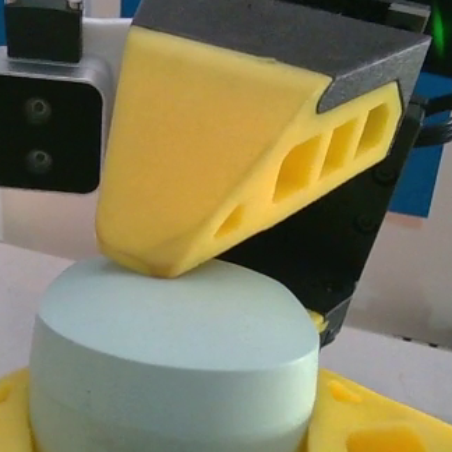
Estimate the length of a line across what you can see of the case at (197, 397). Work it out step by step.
True span ~ 3.6 cm
Edge pixels: (29, 396), (314, 399)
Span in the image = sqrt((314 - 29)**2 + (399 - 396)**2) = 285 px
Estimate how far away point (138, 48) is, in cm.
8.7
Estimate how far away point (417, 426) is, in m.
0.068
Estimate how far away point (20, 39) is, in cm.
16.2
